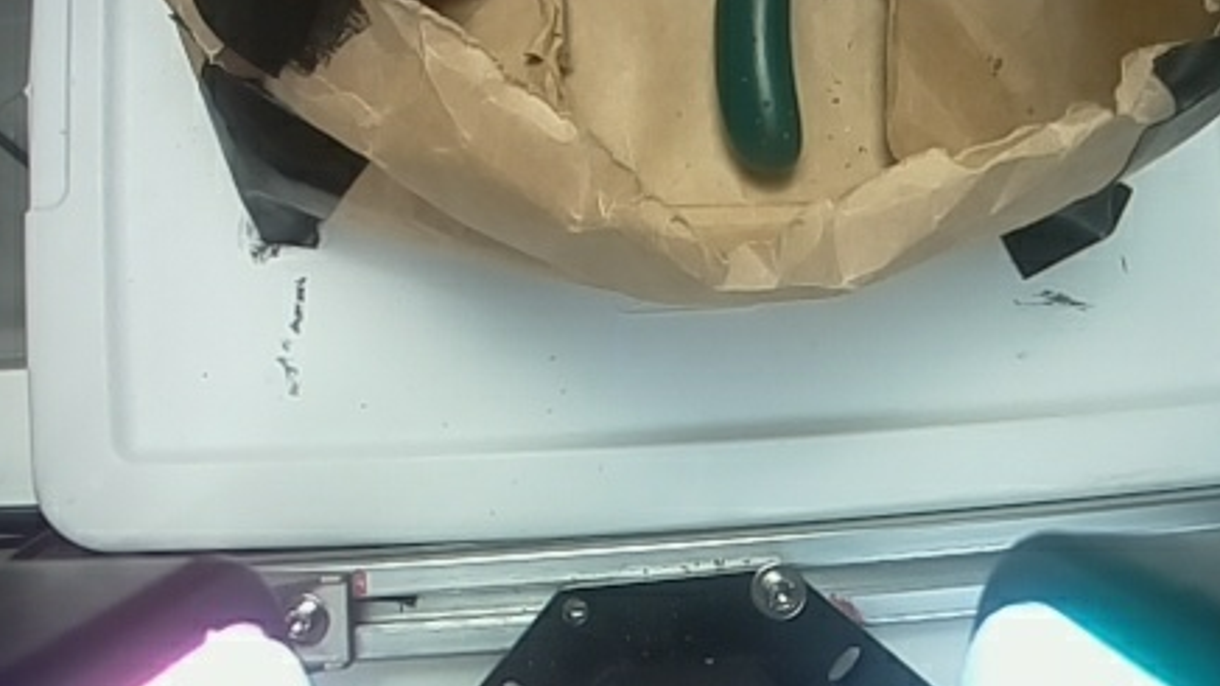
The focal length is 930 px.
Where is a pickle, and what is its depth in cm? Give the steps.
Location: (754, 51)
Opposite edges: (713, 61), (794, 55)
Size in pixels = √((794 − 713)² + (61 − 55)²) = 81 px
True size ≈ 2.4 cm
Distance from the camera = focal length × true size ÷ size in pixels = 930 × 2.4 ÷ 81 = 27.6 cm
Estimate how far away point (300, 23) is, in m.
0.169
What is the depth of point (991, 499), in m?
0.280
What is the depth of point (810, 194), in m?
0.286
